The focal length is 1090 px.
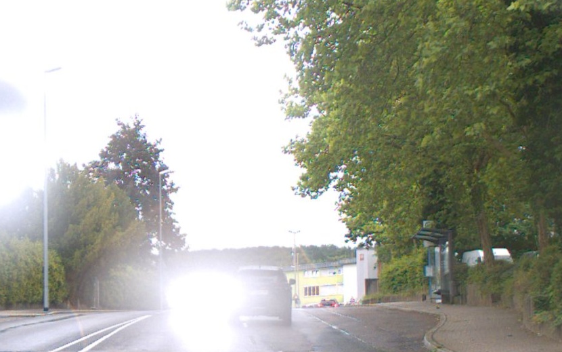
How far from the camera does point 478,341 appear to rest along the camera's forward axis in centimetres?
2096

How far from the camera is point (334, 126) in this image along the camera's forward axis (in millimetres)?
35419

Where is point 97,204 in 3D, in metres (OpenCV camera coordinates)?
(-10.77, 1.55, 63.67)

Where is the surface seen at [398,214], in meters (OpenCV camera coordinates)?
(5.83, 1.86, 55.75)

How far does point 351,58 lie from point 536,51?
402 centimetres

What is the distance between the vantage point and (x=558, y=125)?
24898 mm

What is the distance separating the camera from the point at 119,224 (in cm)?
6604

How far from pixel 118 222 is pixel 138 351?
154 feet

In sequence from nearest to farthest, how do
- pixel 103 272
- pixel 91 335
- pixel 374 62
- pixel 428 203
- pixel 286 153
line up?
1. pixel 91 335
2. pixel 374 62
3. pixel 286 153
4. pixel 428 203
5. pixel 103 272

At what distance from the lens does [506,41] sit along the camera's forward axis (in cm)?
2394

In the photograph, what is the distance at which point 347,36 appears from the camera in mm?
26095

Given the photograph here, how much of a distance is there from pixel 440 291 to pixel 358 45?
19892 mm

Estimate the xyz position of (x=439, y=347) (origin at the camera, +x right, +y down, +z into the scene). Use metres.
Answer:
(2.93, 3.05, 20.57)

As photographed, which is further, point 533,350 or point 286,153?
point 286,153

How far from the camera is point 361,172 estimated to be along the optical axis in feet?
137

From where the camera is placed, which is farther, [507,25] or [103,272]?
[103,272]

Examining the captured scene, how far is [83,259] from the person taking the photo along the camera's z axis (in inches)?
2377

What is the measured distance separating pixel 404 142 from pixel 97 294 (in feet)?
103

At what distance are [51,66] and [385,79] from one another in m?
25.6

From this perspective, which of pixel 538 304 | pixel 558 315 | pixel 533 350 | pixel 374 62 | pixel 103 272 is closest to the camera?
pixel 533 350

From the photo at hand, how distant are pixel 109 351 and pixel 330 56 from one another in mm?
10672

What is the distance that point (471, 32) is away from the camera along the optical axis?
21.6 m
